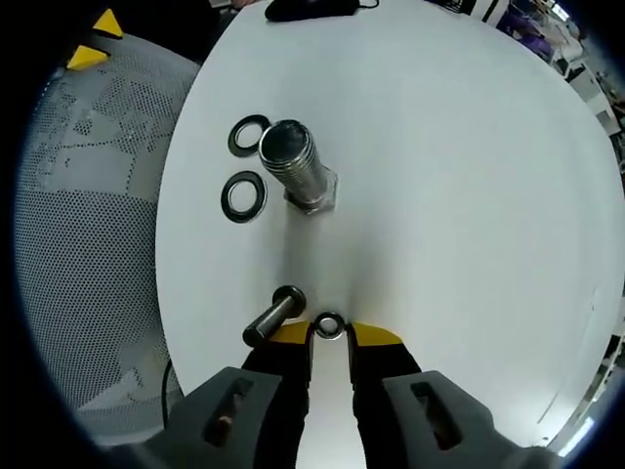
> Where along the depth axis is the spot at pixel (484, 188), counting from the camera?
Around 11.3 centimeters
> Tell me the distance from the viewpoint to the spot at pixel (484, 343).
Around 10.8 centimeters
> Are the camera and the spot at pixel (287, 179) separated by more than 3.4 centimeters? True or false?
True
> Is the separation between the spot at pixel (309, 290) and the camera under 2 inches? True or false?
False
